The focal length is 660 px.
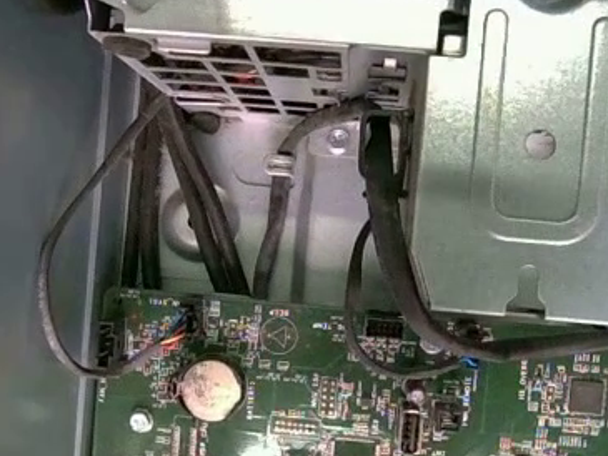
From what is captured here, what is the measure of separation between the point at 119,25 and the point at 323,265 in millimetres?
113

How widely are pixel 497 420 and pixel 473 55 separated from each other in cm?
12.9

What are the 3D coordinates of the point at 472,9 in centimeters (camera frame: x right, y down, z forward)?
(3.4, -4.5, 13.4)

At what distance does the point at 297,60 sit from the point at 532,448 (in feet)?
0.48

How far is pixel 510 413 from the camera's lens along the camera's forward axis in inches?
8.34

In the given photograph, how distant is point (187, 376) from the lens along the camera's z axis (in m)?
0.21

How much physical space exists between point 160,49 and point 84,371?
0.10 m

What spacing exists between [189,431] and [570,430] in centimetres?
12.6

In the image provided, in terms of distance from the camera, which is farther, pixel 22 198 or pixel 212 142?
pixel 212 142

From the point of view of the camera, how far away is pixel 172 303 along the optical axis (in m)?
0.22

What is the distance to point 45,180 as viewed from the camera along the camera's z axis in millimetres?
182

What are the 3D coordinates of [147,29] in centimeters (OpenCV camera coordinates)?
(-3.3, -4.2, 14.1)

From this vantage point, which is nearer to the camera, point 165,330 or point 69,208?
point 69,208

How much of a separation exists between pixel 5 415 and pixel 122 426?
2.21 inches

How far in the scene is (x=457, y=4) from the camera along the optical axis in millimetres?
137

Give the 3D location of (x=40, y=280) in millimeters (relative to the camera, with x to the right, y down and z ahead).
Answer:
(-71, 14, 181)

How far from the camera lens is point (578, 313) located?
13.1cm

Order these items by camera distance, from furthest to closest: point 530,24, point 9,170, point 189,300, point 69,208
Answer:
point 189,300, point 69,208, point 9,170, point 530,24

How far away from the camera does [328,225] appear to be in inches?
9.13

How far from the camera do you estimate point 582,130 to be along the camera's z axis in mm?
132

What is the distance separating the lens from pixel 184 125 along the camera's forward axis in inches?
8.91

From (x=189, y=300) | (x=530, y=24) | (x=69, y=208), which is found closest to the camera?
(x=530, y=24)

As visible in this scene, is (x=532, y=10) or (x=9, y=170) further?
(x=9, y=170)
